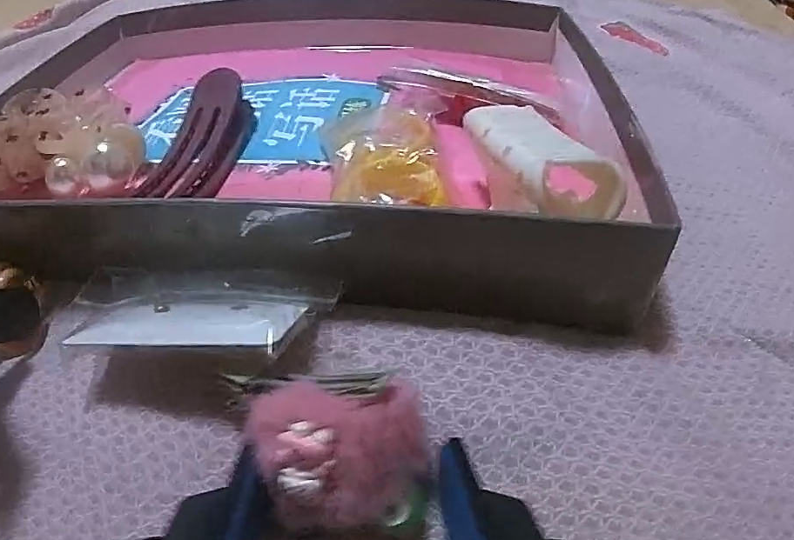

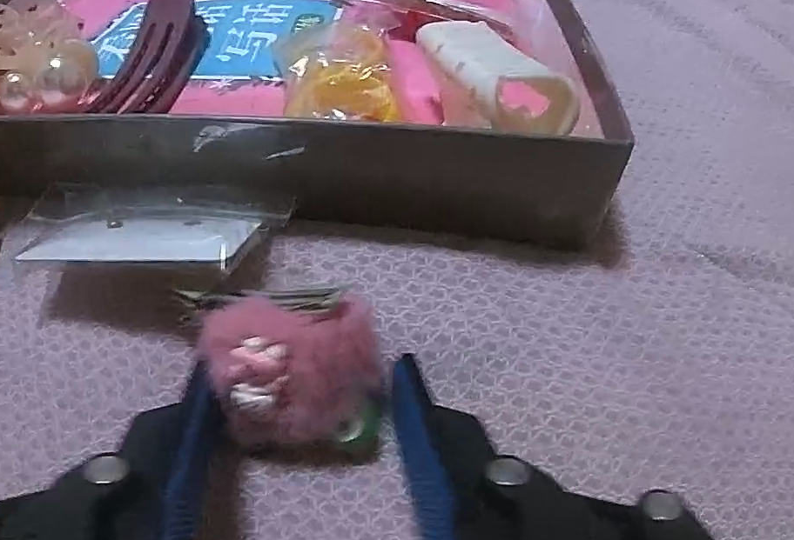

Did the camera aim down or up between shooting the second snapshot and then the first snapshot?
up
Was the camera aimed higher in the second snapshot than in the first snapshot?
no
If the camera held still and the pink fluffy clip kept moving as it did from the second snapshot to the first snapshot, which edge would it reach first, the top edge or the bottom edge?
the bottom edge
